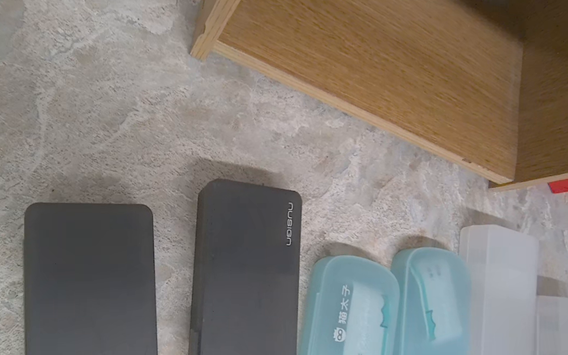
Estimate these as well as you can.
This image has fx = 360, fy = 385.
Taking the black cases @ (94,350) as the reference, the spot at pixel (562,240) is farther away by 10.7 in.
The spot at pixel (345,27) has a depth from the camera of 11.9 in.
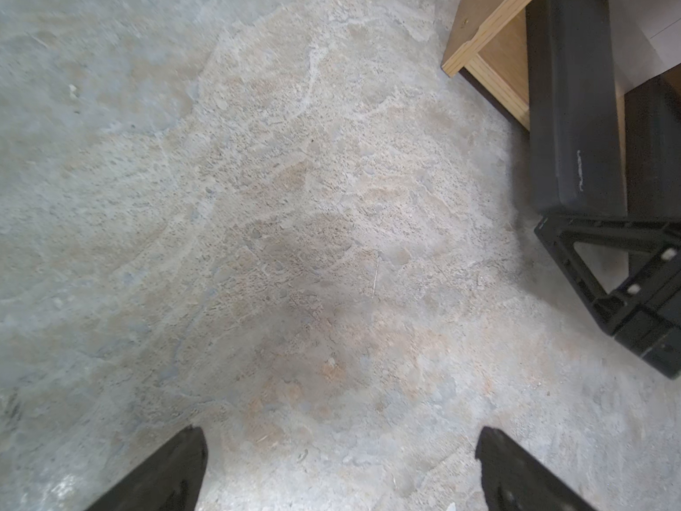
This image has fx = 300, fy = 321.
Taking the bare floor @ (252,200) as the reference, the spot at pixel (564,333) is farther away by 3.3 in.
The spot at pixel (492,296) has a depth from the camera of 8.1 in.
